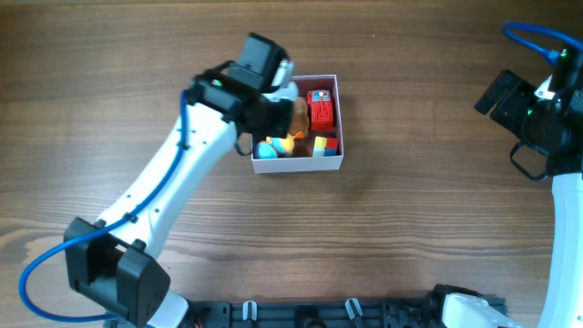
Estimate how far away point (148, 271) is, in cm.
40.9
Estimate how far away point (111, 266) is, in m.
0.457
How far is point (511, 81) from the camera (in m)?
0.581
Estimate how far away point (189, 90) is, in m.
0.498
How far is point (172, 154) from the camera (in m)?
0.459
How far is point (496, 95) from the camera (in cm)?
58.8
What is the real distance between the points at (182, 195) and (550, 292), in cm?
39.6
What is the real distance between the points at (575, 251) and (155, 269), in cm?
40.9
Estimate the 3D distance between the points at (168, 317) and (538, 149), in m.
0.591
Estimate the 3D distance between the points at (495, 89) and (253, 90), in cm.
34.2
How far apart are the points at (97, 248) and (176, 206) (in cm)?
10.0
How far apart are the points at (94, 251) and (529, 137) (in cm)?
54.1
